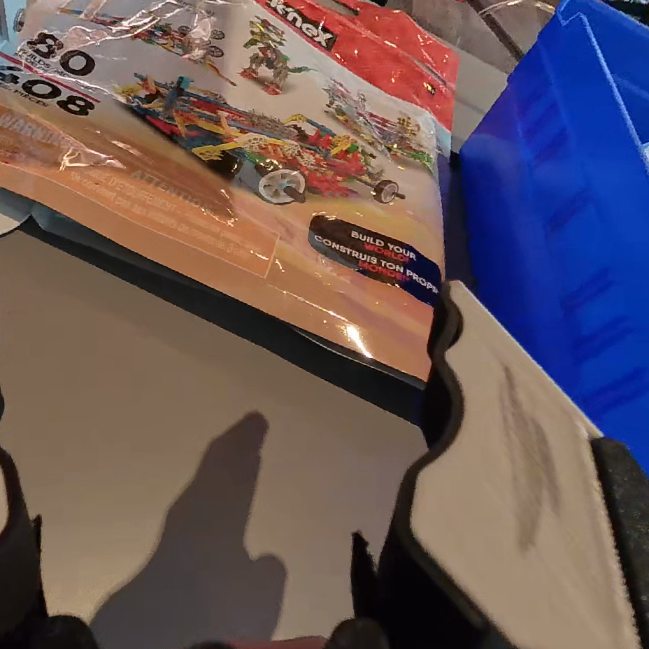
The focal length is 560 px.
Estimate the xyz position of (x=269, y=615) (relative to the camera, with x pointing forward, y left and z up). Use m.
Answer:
(0.175, 0.019, -0.091)

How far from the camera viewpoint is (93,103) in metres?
0.244

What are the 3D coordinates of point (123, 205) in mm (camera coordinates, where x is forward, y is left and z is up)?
(207, 79, 46)

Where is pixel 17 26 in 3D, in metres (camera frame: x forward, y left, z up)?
(0.228, 0.137, 0.132)

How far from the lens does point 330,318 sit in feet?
0.743

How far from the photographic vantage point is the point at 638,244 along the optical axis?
22.3 centimetres

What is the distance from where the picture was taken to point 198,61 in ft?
1.004

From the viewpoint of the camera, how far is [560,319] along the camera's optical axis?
0.822 ft

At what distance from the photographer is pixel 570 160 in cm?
27.8

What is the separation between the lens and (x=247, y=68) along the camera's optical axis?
0.320 metres

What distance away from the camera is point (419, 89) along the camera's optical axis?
0.420 metres

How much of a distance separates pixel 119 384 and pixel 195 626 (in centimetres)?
8.1

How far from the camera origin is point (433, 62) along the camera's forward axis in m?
0.447
